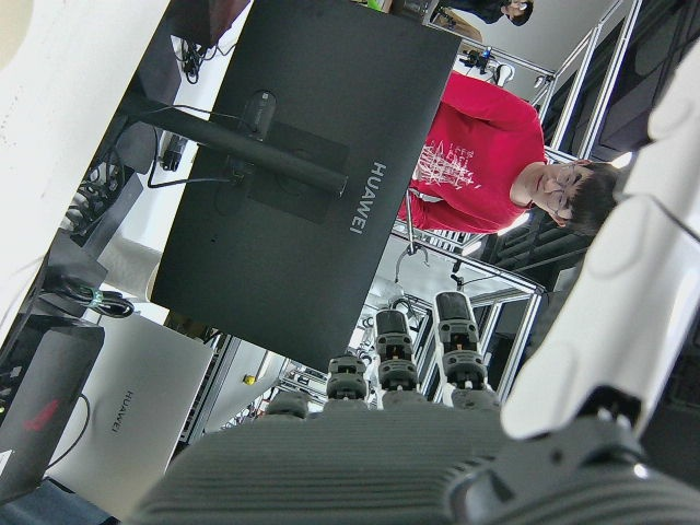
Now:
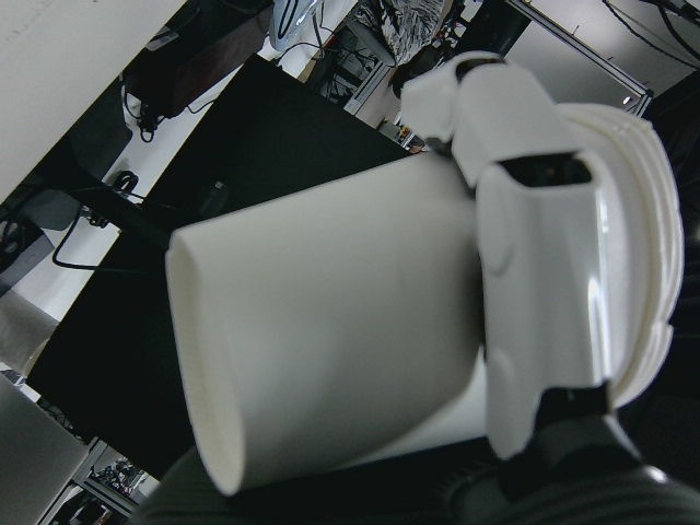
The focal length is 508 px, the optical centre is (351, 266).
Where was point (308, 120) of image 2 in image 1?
[327, 20]
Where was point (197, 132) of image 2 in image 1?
[236, 56]
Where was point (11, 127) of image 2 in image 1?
[106, 51]
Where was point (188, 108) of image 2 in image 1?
[219, 51]
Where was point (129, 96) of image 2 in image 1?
[174, 39]
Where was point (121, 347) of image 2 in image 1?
[219, 251]
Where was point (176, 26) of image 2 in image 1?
out of view
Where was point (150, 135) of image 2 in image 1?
[195, 77]
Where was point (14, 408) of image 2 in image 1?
[144, 331]
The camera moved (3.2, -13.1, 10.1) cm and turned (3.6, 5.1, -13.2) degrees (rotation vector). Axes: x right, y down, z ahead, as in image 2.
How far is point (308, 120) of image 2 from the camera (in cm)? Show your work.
Same point in image 1: (327, 20)
Lens distortion: small
Without the rotation = (327, 20) rotated by (-3.6, -5.1, 13.2) degrees = (335, 53)
Parallax in y = 53 − 120 = -67 px
Pixels from centre = 53 − 266 = -213 px
Depth = (focal length × move down − pixels from centre × move ahead) ÷ parallax = (508 × (-13.1) − (-213) × 10.1) ÷ (-67) = (-6654.8 − (-2151.3)) ÷ (-67) = -4503.5 ÷ (-67) = 67.2 cm
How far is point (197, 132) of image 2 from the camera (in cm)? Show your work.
Same point in image 1: (236, 56)
Lens distortion: small
Without the rotation = (236, 56) rotated by (-3.6, -5.1, 13.2) degrees = (239, 63)
Parallax in y = 63 − 132 = -69 px
Pixels from centre = 63 − 266 = -203 px
Depth = (focal length × move down − pixels from centre × move ahead) ÷ parallax = (508 × (-13.1) − (-203) × 10.1) ÷ (-69) = (-6654.8 − (-2050.3)) ÷ (-69) = -4604.5 ÷ (-69) = 66.7 cm
